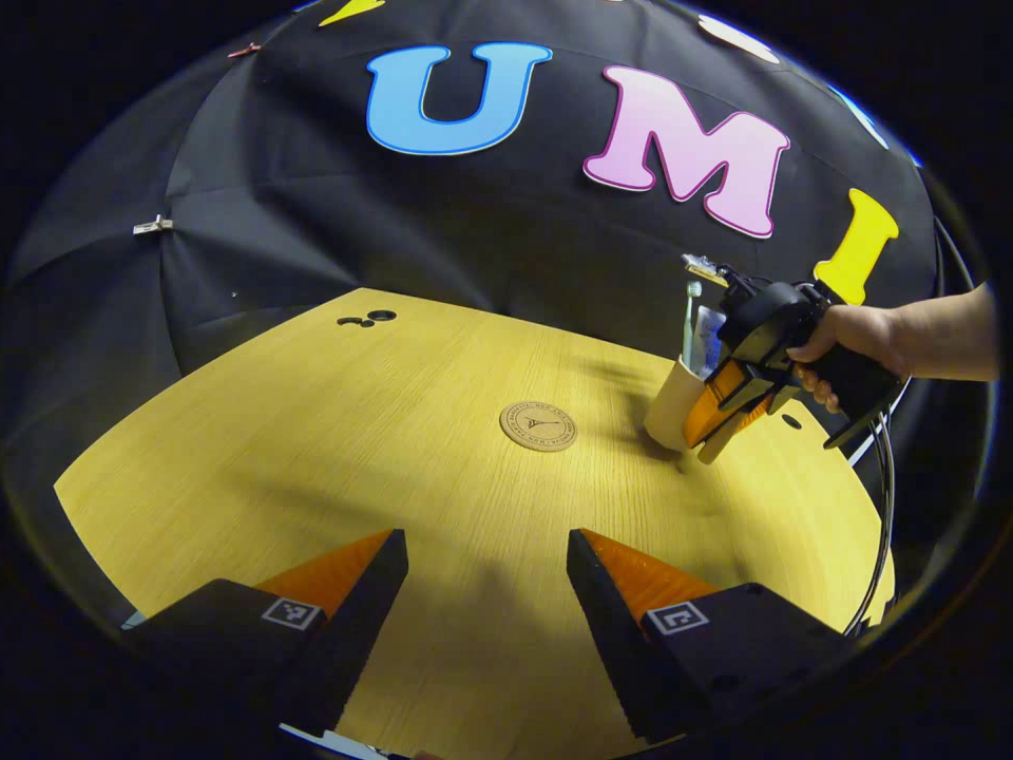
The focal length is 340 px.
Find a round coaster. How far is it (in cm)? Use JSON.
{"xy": [538, 425], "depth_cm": 37.7}
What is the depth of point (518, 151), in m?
0.425
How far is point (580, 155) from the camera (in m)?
0.411
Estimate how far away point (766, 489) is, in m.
0.307
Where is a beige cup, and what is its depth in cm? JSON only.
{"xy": [679, 394], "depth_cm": 32.9}
